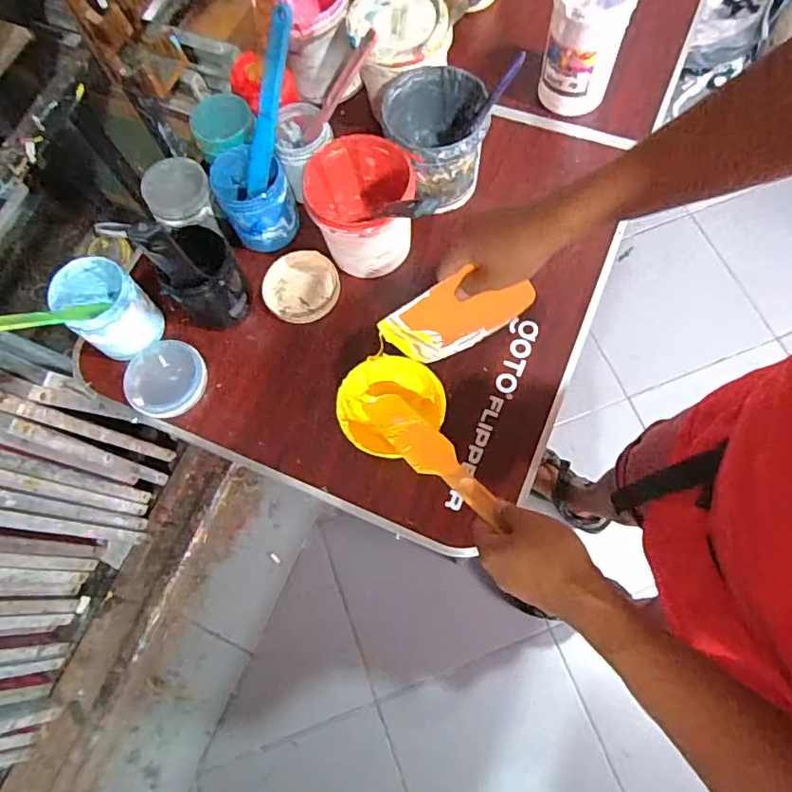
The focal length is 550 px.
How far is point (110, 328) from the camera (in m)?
0.63
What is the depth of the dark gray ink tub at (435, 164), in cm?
71.3
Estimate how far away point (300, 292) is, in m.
0.72
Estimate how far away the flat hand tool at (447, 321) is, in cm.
56.8
